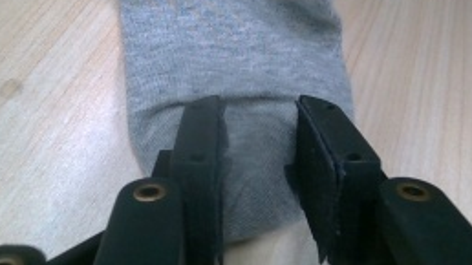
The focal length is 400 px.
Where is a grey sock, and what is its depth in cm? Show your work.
Pixel: (231, 22)
Edges: (127, 63), (343, 63)
Size in the image = 343 − 127 = 216 px
Physical size ≈ 6.6 cm
Distance = focal length × physical size / size in the image = 400 × 6.6 / 216 = 12.2 cm
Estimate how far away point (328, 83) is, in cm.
11.7
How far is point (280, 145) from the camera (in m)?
0.10
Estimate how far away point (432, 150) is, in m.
0.13
